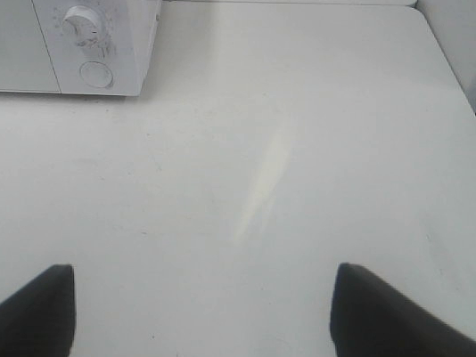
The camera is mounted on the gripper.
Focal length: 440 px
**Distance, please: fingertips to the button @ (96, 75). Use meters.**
0.421 m.

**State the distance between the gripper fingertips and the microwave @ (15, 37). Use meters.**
0.435 m.

